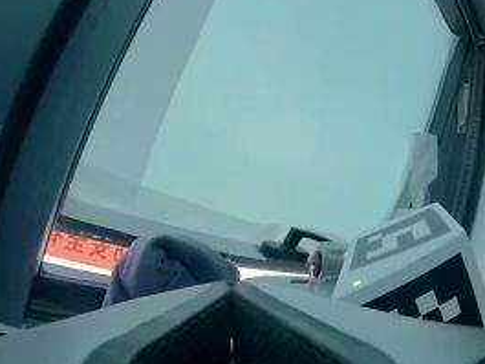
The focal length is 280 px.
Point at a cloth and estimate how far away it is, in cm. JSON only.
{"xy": [163, 267], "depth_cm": 16.4}
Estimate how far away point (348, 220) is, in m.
0.60
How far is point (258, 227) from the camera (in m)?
0.48
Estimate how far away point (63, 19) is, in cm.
12.6
